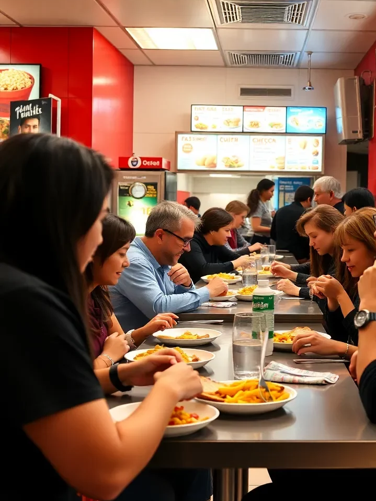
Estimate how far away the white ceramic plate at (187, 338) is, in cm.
222.1
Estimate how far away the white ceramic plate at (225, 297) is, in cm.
328.7
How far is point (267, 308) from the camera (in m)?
2.188
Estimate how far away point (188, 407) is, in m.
1.352
